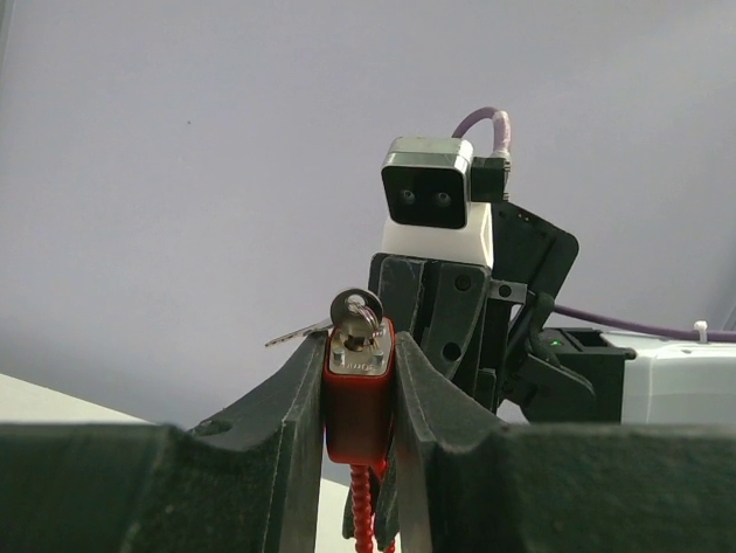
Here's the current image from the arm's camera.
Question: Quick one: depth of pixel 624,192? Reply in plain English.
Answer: The estimated depth of pixel 624,192 from the camera is 56.8 centimeters.

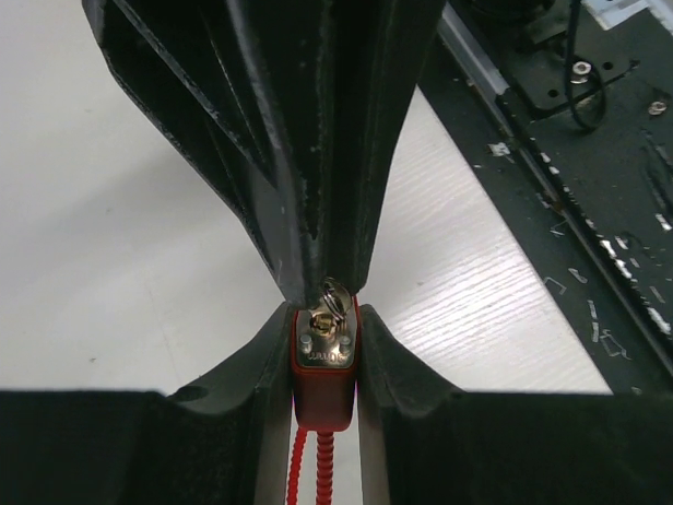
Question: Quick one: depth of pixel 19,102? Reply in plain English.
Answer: The estimated depth of pixel 19,102 from the camera is 36.2 centimeters.

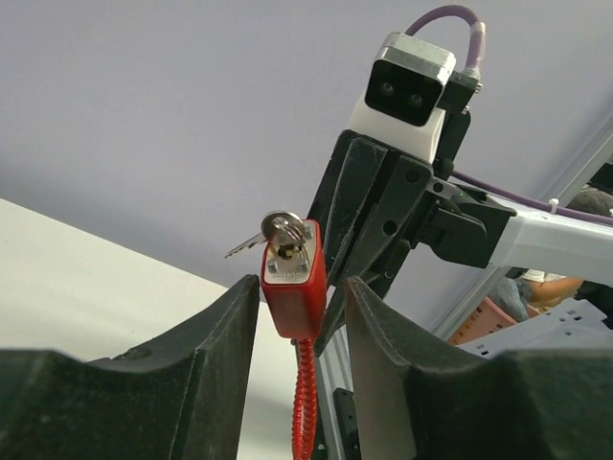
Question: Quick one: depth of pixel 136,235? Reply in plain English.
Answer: The estimated depth of pixel 136,235 from the camera is 63.9 centimeters.

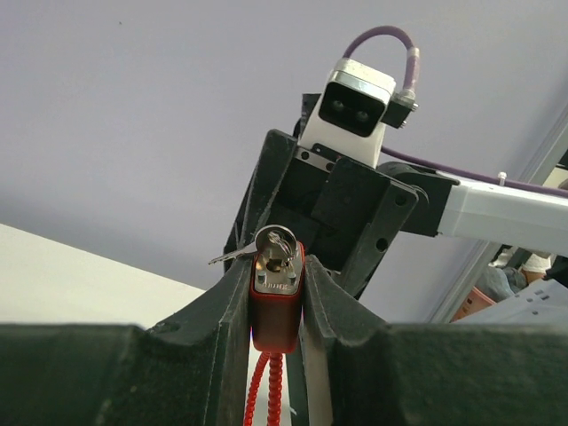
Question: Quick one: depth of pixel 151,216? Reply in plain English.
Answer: The estimated depth of pixel 151,216 from the camera is 65.3 centimeters.

